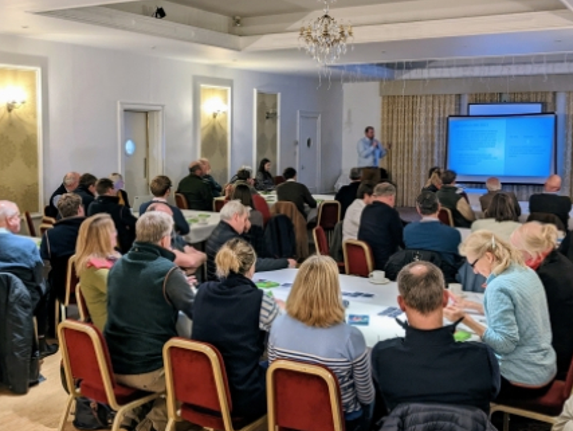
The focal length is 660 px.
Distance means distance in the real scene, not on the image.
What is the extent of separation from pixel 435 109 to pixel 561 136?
105 inches

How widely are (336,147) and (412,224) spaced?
1120 centimetres

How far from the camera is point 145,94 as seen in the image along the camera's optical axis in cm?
1025

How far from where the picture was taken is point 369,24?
8980 mm

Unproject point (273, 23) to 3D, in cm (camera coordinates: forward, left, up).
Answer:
(980, 20, 289)

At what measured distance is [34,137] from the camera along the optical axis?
852 cm

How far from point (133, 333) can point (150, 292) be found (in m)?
0.24

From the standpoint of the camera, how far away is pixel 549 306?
138 inches

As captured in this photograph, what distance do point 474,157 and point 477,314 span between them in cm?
1142

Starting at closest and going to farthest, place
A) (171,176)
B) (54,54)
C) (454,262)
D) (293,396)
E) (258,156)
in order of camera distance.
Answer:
(293,396) < (454,262) < (54,54) < (171,176) < (258,156)

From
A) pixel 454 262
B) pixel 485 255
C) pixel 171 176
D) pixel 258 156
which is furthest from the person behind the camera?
pixel 258 156

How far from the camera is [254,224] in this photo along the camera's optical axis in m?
5.95

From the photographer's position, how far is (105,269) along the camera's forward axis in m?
3.78

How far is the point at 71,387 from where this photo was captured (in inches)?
136

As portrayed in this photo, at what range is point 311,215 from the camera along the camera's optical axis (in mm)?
9280

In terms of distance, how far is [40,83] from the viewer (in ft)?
28.0

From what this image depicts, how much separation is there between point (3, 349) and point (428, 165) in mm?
12150

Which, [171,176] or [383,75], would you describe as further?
[383,75]

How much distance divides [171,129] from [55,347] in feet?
19.4

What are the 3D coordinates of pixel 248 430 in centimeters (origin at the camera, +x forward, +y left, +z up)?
(312, 18, -100)

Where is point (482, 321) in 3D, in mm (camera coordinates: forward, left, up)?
(3614, -1037, -561)

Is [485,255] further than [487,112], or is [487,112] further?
[487,112]

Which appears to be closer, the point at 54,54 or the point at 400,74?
the point at 54,54
